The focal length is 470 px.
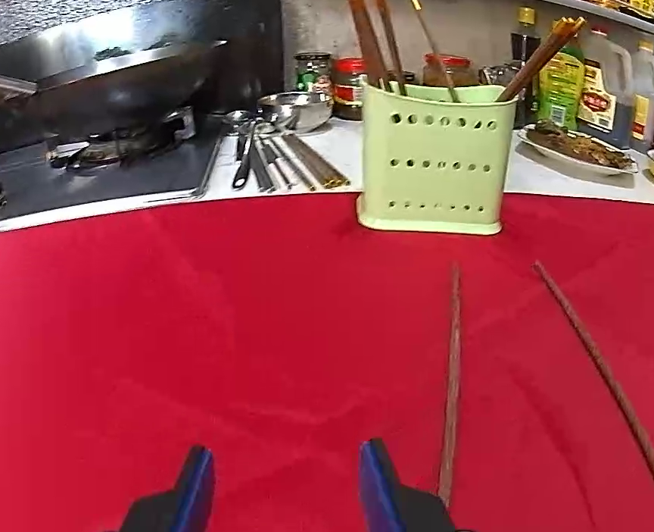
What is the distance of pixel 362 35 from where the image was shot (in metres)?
0.33

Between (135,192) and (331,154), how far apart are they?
0.910ft

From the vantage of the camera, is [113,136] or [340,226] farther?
[113,136]

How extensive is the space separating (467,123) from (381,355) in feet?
0.74

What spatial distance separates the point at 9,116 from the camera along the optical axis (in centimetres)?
79.6

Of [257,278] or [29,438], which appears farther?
[257,278]

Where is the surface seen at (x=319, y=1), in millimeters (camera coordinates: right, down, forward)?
(-4, -506, 789)

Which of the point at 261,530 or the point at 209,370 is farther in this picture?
the point at 209,370

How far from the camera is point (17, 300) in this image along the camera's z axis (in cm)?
34.8

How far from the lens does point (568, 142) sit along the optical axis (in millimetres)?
680

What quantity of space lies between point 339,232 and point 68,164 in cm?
47.8

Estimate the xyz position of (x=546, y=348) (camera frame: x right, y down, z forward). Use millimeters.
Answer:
(155, 52, 299)

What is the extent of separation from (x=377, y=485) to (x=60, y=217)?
0.53 metres

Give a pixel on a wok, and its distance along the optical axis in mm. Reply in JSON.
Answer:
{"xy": [127, 78], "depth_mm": 510}

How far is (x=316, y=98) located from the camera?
0.80 meters

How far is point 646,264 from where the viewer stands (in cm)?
41.2

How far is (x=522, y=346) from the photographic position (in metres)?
0.30

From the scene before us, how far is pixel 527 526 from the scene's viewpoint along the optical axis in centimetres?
18.6

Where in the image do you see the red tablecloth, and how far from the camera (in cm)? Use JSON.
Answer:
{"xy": [135, 381], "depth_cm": 26.9}

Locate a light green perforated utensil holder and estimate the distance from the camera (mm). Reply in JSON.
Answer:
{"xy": [431, 161], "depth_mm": 409}
